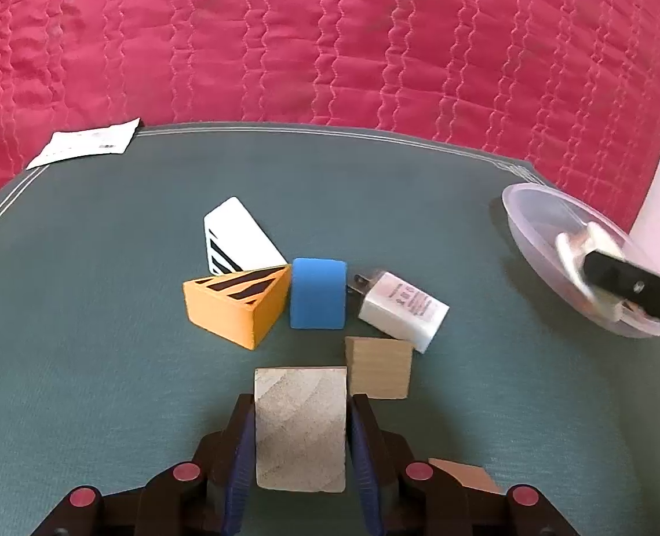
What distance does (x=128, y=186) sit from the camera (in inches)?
11.77

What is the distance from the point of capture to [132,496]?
0.202 feet

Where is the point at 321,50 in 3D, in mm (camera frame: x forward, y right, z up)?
(433, -6, 306)

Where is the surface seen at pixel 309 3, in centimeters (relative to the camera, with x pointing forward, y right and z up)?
(38.8, -2.0, 36.2)

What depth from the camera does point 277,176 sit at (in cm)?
33.8

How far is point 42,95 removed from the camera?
357 mm

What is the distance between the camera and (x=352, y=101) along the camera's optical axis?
48.5 cm

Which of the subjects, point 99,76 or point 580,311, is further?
point 99,76

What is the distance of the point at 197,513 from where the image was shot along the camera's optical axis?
0.06 meters

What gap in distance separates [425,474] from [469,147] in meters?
0.58

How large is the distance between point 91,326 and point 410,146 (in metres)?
0.44

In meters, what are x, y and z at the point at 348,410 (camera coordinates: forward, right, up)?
(0.109, 0.006, -0.046)

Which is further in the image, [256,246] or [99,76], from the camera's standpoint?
[99,76]

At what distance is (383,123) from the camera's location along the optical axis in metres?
0.51

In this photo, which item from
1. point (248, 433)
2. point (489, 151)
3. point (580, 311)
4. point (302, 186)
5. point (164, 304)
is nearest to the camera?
point (248, 433)

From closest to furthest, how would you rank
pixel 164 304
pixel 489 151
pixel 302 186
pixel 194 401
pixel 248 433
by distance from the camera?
pixel 248 433, pixel 194 401, pixel 164 304, pixel 302 186, pixel 489 151

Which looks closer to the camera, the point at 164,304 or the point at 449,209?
the point at 164,304

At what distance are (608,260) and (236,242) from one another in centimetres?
20.7

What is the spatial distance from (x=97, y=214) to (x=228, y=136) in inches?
8.25

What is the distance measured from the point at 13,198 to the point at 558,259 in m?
0.52

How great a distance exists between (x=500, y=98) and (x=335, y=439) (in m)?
0.60

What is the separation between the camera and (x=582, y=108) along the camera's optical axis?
51.2 centimetres

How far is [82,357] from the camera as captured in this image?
0.501 ft
